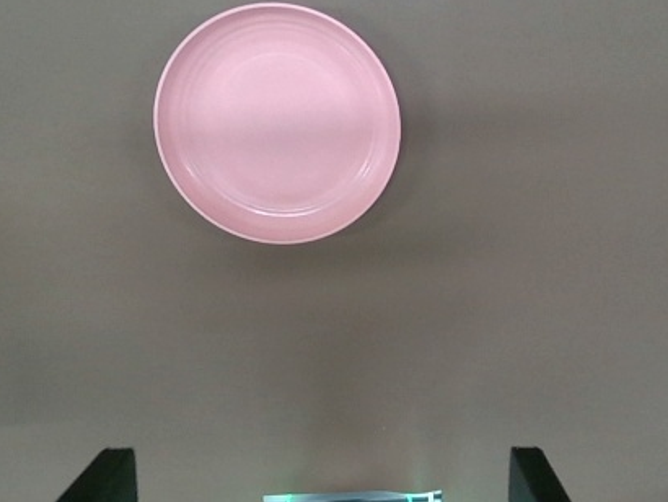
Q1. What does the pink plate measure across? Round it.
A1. Around 0.20 metres.

